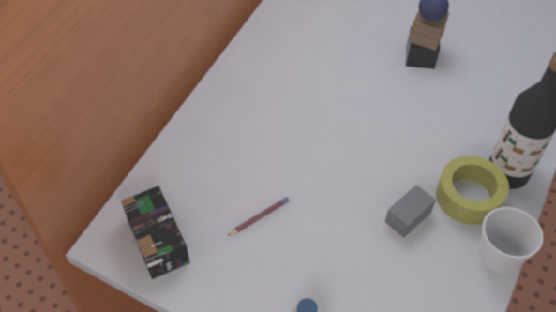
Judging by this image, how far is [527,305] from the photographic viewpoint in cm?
191.4

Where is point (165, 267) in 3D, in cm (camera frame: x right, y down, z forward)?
(-18.8, 18.6, 114.9)

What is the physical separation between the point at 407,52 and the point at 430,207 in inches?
14.74

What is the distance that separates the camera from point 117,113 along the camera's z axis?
3.958ft

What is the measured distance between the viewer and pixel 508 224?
3.864 ft

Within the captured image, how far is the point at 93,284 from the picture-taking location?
54.65 inches

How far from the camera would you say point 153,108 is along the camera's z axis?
4.346 ft

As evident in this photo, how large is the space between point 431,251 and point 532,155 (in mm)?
231

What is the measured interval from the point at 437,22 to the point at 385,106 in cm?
18.8

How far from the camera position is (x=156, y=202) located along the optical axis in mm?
1170

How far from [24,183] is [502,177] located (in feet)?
2.616

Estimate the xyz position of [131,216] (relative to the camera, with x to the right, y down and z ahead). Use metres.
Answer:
(-0.247, 0.103, 1.153)

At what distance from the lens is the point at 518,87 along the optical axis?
55.53 inches

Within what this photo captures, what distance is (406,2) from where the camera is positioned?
1.554 metres

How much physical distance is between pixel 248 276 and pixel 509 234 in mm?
442

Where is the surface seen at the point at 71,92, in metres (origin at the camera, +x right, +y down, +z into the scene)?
(-0.320, -0.099, 1.049)

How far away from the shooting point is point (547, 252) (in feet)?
6.583

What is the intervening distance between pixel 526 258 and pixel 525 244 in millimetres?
65
